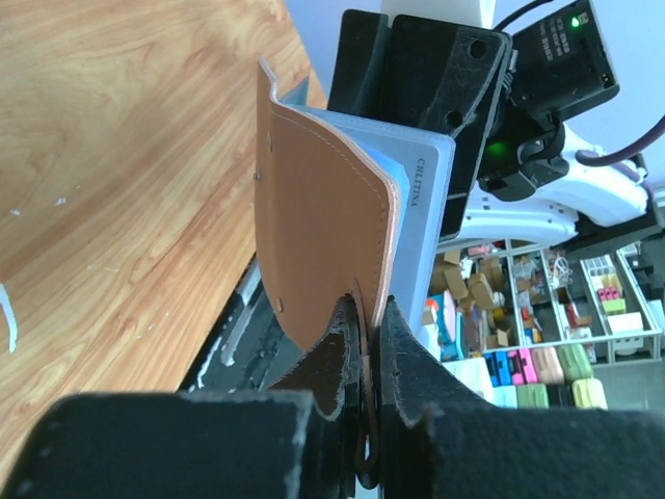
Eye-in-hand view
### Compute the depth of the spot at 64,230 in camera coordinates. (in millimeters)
~269 mm

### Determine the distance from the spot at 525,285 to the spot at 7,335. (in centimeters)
~505.9 cm

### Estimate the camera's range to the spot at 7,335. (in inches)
~9.1 in

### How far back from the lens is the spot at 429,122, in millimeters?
~201 mm

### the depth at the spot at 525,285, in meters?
~4.739 m

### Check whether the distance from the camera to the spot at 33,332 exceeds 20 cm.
yes

